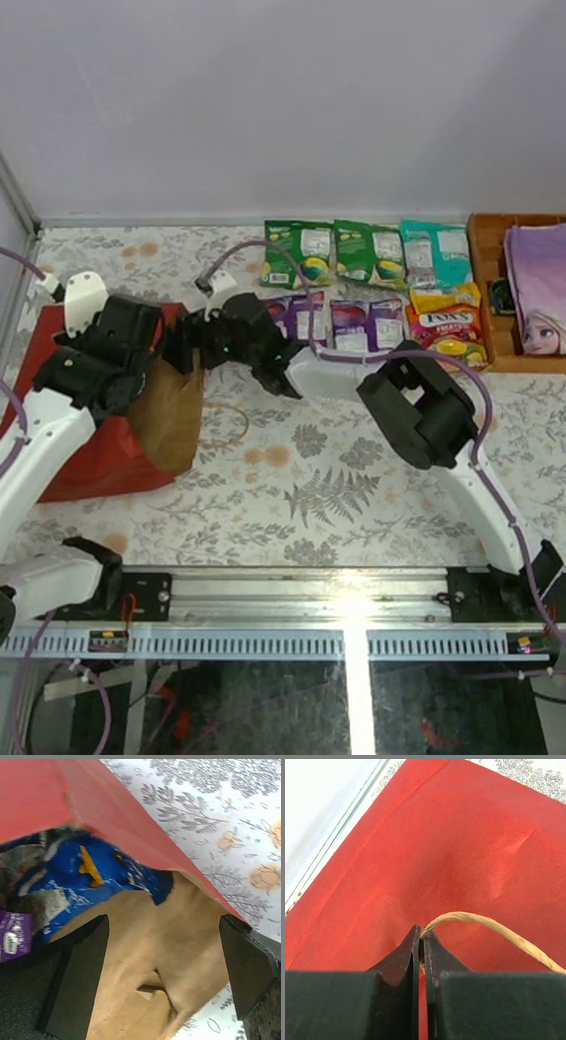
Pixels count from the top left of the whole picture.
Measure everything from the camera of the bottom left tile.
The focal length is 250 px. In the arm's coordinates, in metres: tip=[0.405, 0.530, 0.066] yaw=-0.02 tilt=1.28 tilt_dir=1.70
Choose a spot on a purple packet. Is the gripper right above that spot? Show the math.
Purple packet: at (11, 938)
Where the gripper would land: (193, 934)
Error right in the image ≈ -0.179 m
Error up in the image ≈ 0.005 m
Image right, in the arm's axes = (cos(yaw), sin(yaw)) = (cos(-0.02), sin(-0.02)) = (1.000, -0.020)
Image up, in the arm's axes = (-sin(yaw), cos(yaw)) = (0.020, 1.000)
Move = error right × image right + error up × image up = -0.179 × (1.000, -0.020) + 0.005 × (0.020, 1.000) = (-0.179, 0.009) m
New position = tip + move = (0.405, 0.530) + (-0.179, 0.009) = (0.226, 0.539) m
Length of the move = √((-0.179)² + 0.009²) = 0.179 m
Lined up (within 0.02 m)? 0.179 ≥ 0.02, so no
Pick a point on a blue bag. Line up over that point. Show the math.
Blue bag: at (92, 870)
Where the gripper would land: (193, 934)
Error right in the image ≈ -0.075 m
Error up in the image ≈ 0.056 m
Image right, in the arm's axes = (cos(yaw), sin(yaw)) = (cos(-0.02), sin(-0.02)) = (1.000, -0.020)
Image up, in the arm's axes = (-sin(yaw), cos(yaw)) = (0.020, 1.000)
Move = error right × image right + error up × image up = -0.075 × (1.000, -0.020) + 0.056 × (0.020, 1.000) = (-0.074, 0.058) m
New position = tip + move = (0.405, 0.530) + (-0.074, 0.058) = (0.331, 0.588) m
Length of the move = √((-0.074)² + 0.058²) = 0.094 m
Lined up already (within 0.02 m)? 0.094 ≥ 0.02, so no
